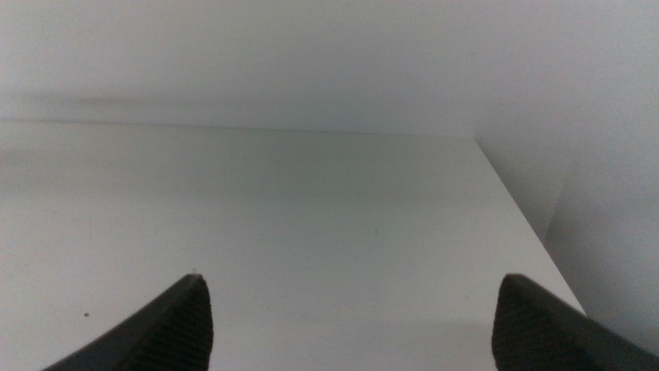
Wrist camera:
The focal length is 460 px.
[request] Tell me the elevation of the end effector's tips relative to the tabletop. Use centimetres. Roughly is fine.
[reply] approximately 16cm
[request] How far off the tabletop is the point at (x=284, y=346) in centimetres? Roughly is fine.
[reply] approximately 0cm
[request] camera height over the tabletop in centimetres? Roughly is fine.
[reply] approximately 25cm
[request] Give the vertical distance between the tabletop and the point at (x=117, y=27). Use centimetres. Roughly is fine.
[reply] approximately 13cm
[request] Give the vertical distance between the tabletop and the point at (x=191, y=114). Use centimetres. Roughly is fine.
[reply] approximately 2cm
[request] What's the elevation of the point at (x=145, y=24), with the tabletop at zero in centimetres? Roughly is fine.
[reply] approximately 13cm
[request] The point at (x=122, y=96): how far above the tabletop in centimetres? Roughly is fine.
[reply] approximately 4cm
